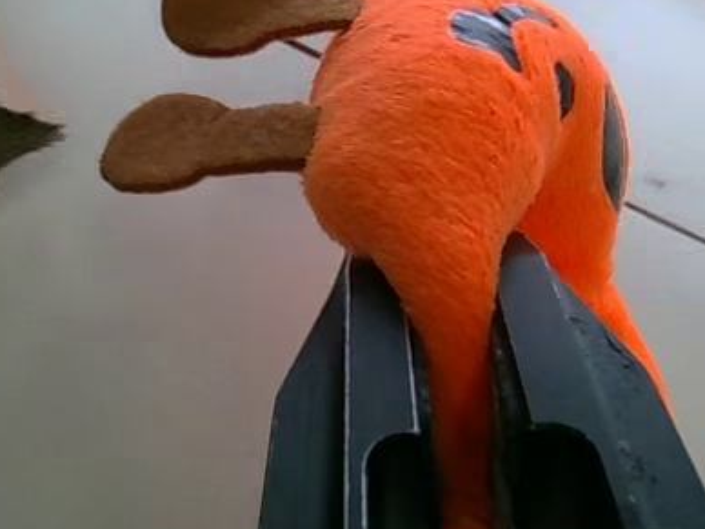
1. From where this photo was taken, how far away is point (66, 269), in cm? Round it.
15 cm.
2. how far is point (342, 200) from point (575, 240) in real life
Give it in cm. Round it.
5 cm.
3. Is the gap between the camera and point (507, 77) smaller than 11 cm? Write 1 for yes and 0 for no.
1
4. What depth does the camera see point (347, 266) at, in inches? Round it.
3 in.
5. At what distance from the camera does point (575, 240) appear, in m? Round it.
0.11 m.
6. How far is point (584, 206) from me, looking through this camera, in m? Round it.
0.11 m.
